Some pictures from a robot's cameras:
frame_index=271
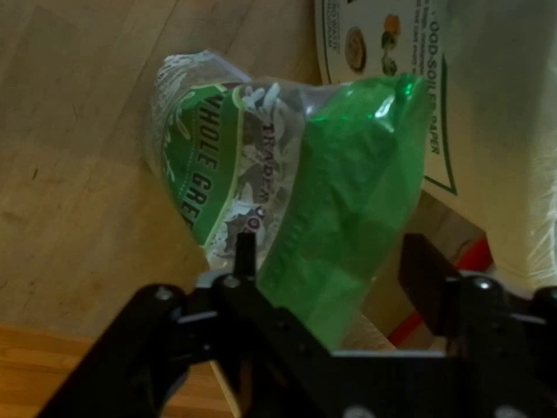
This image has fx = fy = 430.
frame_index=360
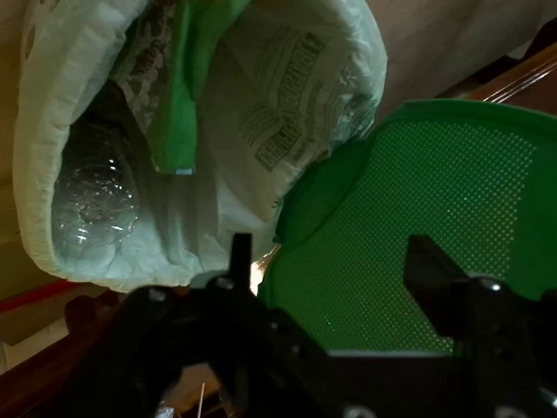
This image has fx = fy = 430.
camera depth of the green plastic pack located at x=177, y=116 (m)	0.217
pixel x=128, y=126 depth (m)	0.396
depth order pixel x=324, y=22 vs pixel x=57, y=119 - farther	pixel x=324, y=22
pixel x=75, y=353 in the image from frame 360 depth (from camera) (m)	0.485
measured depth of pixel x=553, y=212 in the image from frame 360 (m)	0.230
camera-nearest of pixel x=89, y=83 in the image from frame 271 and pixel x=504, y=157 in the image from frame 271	pixel x=504, y=157 in the image from frame 271
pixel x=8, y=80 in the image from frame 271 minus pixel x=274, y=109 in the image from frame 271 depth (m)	0.086
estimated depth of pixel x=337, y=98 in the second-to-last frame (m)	0.153
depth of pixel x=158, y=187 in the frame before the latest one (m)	0.325
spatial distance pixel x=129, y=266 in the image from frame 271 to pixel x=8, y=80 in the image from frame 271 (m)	0.161
